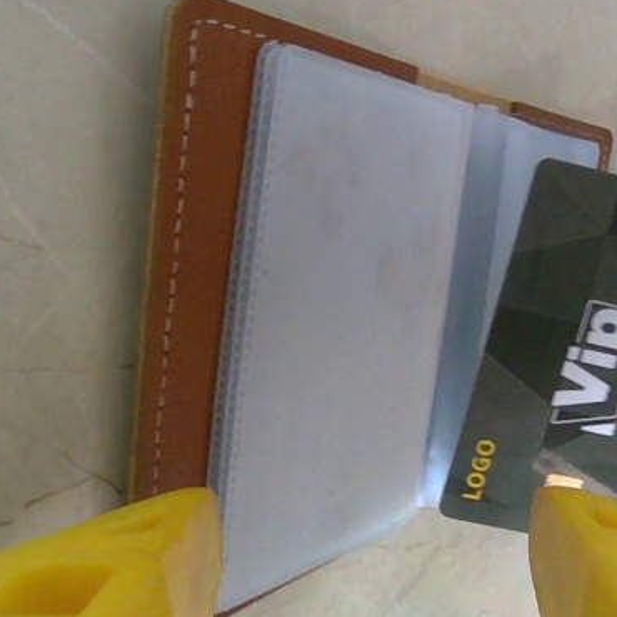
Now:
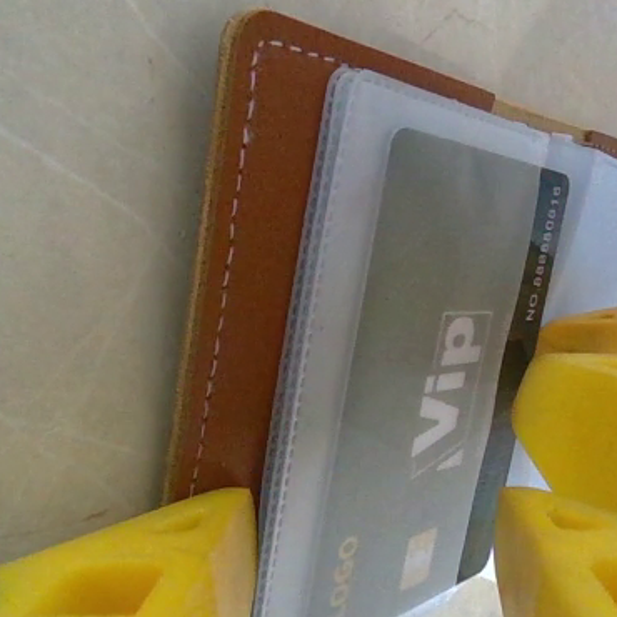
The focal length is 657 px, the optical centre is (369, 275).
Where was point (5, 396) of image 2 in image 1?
[63, 254]
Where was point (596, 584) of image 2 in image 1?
on the gripper
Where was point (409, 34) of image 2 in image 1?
out of view
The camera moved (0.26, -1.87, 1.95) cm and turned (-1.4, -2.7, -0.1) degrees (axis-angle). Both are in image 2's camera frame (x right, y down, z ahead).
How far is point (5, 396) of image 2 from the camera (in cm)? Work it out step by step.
Match in image 1: (63, 254)
Lens distortion: small
With the camera's turn undone = (63, 254) rotated by (1.4, 2.7, 0.1) degrees = (100, 238)
Parallax in y = 238 - 396 = -158 px
Pixels from centre = 238 - 275 = -37 px
Depth = (focal length * move down - pixels from centre * move ahead) / parallax = (657 * (-1.87) - (-37) * 1.95) / (-158) = (-1228.59 - (-72.15)) / (-158) = -1156.44 / (-158) = 7.3 cm
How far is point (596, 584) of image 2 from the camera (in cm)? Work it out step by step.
Match in image 1: it moves with the camera, so can't triangulate
Estimated depth ≈ 6.5 cm
